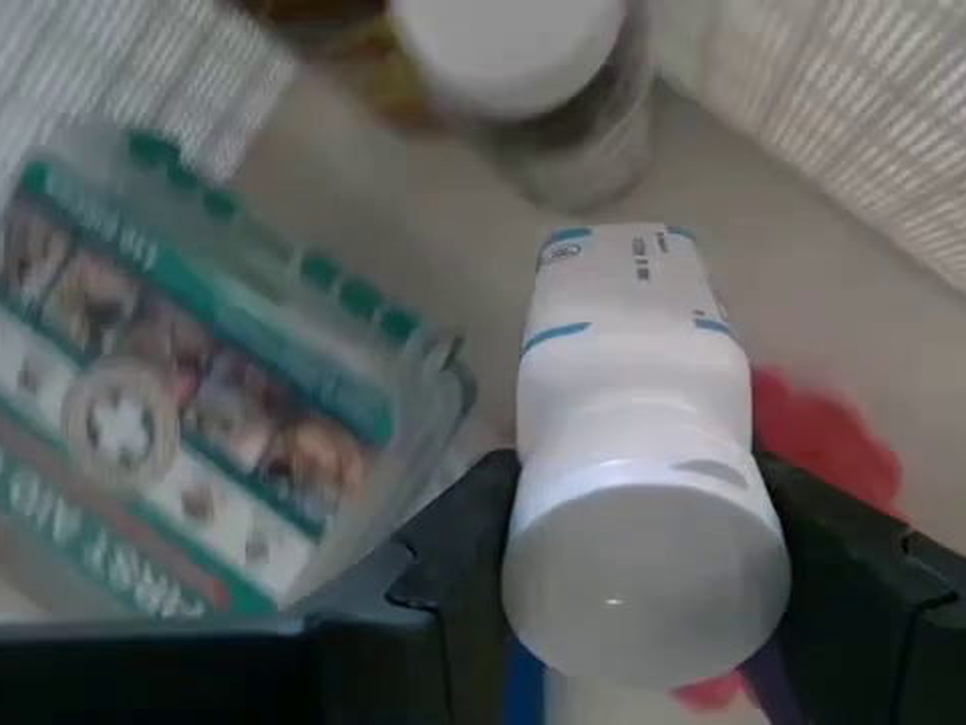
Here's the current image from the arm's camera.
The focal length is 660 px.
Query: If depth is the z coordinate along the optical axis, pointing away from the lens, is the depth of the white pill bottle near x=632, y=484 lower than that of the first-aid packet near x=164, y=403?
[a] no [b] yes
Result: [b] yes
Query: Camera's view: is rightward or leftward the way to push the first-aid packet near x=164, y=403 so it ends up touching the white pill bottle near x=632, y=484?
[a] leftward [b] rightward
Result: [b] rightward
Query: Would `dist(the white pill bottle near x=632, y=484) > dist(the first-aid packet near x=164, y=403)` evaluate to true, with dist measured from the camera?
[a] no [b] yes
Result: [a] no
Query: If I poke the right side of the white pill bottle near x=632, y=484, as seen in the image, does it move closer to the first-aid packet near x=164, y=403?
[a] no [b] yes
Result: [b] yes
